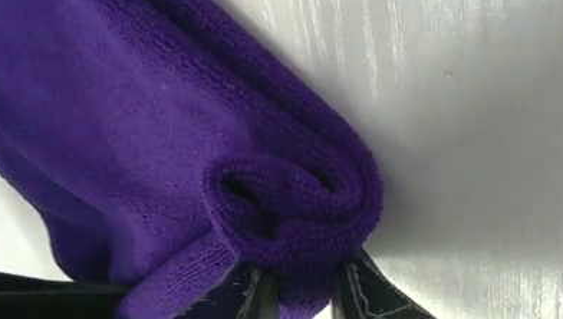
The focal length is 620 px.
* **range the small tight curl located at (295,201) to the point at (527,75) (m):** 0.06
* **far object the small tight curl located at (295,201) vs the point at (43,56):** point at (43,56)
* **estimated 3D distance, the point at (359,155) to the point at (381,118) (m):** 0.01
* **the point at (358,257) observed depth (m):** 0.12
